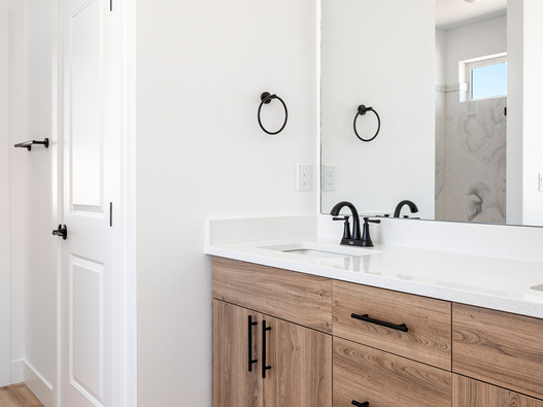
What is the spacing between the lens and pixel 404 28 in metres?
2.08

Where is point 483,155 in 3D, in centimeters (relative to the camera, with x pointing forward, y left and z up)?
(181, -70, 16)

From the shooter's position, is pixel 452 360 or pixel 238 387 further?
pixel 238 387

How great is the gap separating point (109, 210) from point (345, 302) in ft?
3.39

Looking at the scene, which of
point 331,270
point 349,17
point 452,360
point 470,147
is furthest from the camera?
point 349,17

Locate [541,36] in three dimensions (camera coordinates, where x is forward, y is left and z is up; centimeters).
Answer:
(161, -81, 50)

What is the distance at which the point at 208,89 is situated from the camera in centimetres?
208

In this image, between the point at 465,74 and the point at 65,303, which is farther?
the point at 65,303

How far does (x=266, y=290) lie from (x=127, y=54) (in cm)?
93

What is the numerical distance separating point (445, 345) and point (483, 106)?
875 mm

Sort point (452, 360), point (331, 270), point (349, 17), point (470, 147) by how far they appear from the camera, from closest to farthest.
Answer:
point (452, 360) < point (331, 270) < point (470, 147) < point (349, 17)

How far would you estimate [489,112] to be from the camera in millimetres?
1779

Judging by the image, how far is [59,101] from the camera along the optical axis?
265cm

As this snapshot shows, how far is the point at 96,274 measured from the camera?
89.3 inches

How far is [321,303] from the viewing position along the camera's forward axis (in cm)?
163

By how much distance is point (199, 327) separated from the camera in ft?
6.92

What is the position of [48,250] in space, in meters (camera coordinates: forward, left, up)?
(2.81, 1.07, -0.22)

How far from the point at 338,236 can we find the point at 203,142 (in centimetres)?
69

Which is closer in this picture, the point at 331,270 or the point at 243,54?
the point at 331,270

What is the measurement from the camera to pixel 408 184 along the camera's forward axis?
2.10 metres

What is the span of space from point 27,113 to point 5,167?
0.32 m

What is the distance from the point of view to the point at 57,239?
8.84 feet

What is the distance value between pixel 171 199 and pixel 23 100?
162 cm
